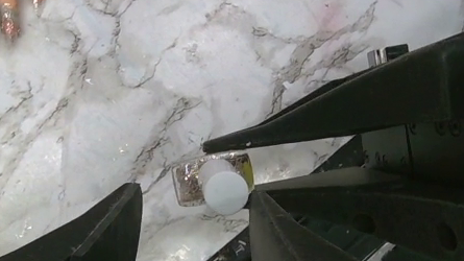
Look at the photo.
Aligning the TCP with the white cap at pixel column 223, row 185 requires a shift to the right.
